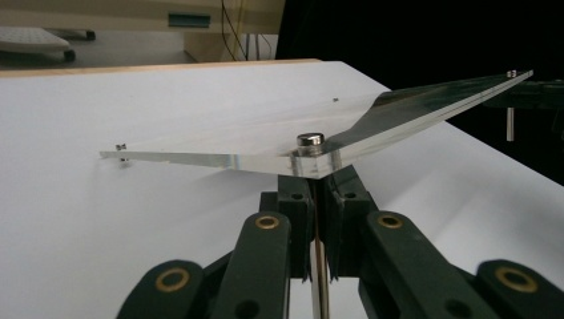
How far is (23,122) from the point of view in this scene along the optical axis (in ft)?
0.84

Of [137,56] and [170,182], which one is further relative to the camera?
[137,56]

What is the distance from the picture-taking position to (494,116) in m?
0.78

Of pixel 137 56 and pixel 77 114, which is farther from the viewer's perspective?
pixel 137 56

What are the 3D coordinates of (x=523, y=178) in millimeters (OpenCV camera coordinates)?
(350, 29, 412)

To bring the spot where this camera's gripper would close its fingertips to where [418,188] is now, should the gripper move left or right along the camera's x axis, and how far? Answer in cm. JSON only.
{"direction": "right", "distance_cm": 14.6}

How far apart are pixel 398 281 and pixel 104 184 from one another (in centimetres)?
23.5

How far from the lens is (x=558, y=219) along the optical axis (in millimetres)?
345

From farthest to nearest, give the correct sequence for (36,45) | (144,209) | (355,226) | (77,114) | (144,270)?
(36,45), (77,114), (144,209), (144,270), (355,226)

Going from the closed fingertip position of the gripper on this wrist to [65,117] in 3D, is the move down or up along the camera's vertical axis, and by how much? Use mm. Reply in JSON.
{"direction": "up", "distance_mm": 47}

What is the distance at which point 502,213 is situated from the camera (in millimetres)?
326

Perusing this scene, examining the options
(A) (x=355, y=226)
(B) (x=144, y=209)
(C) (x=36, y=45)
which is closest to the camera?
(A) (x=355, y=226)

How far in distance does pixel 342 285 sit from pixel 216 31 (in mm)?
1487

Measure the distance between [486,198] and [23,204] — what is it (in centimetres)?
44.9

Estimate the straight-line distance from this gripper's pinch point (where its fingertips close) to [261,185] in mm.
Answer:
157

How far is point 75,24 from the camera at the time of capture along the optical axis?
1082 mm

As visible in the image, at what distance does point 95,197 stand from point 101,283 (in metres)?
0.07

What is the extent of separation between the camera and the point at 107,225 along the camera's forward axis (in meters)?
0.20

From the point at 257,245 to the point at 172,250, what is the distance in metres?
0.15

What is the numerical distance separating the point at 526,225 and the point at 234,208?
32.6 centimetres

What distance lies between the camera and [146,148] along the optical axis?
262 millimetres

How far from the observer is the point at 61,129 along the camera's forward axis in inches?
10.27

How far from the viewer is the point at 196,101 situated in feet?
1.17

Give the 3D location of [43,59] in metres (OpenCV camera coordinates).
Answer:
(-1.168, -0.492, 1.405)

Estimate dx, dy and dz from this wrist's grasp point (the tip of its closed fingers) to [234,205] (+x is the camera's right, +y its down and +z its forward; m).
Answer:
(-0.049, 0.032, 0.127)

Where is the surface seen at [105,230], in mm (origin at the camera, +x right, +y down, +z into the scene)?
(-119, 49, 194)
